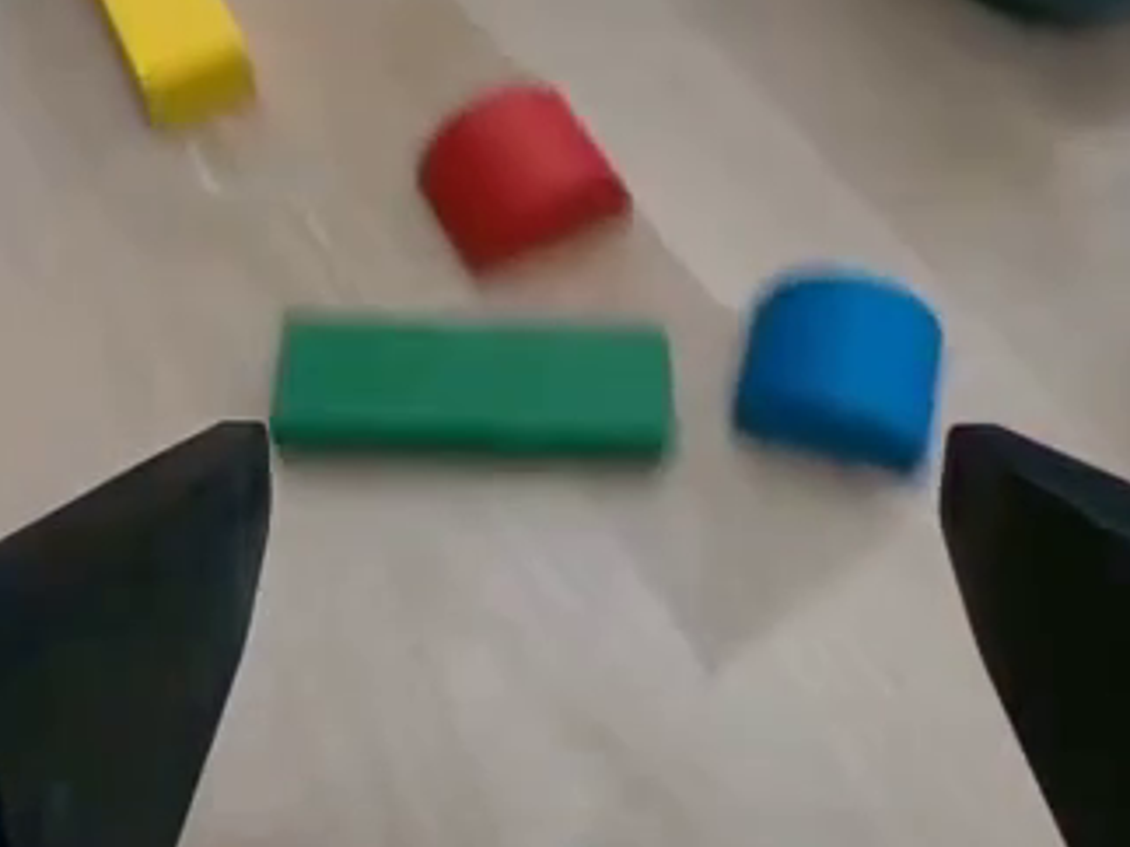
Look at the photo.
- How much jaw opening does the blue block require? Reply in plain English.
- The blue block measures 3.5cm across.
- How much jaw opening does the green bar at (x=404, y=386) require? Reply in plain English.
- The green bar at (x=404, y=386) measures 2.5cm across.
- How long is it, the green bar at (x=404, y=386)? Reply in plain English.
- The longest visible dimension of the green bar at (x=404, y=386) is 7.2cm.
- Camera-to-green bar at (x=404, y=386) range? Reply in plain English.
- Relative to the camera, the green bar at (x=404, y=386) sits at a depth of 20.8cm.
